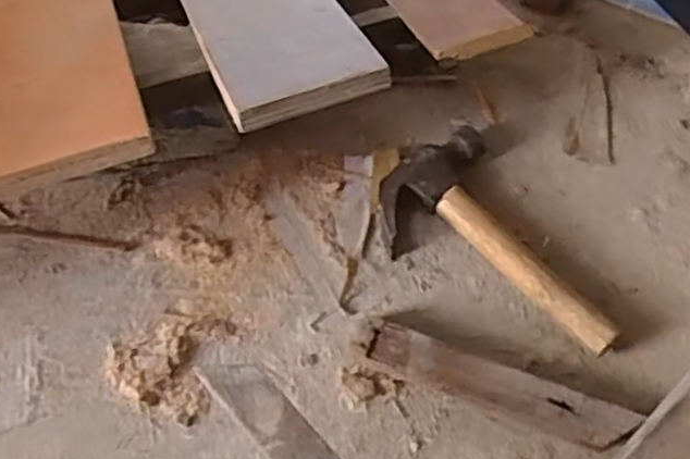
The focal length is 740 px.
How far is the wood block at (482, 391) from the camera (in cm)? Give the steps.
Endpoints: (359, 337), (629, 436)
True span ≈ 20.4 cm
Span in pixels = sqrt((629 - 359)^2 + (436 - 337)^2) = 288 px
Depth = focal length * true span / span in pixels = 740 * 20.4 / 288 = 52.4 cm
